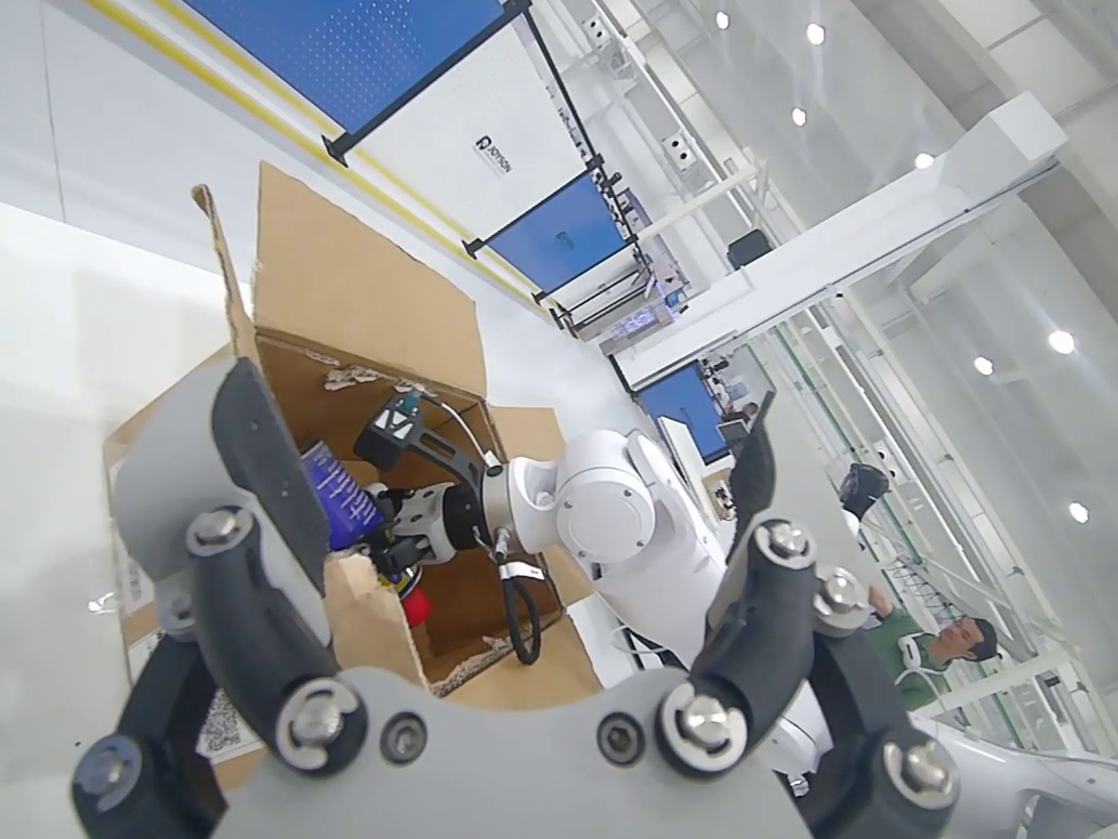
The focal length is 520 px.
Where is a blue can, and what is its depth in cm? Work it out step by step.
Pixel: (351, 507)
Edge pixels: (313, 446), (360, 540)
Apparent size = √((360 - 313)² + (540 - 446)²) = 105 px
Physical size ≈ 9.3 cm
Distance = focal length × physical size / apparent size = 520 × 9.3 / 105 = 46.1 cm
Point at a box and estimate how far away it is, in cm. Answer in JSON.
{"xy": [345, 320], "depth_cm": 40.2}
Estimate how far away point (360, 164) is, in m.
2.705
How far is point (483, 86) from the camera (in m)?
2.562
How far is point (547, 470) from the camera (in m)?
0.434
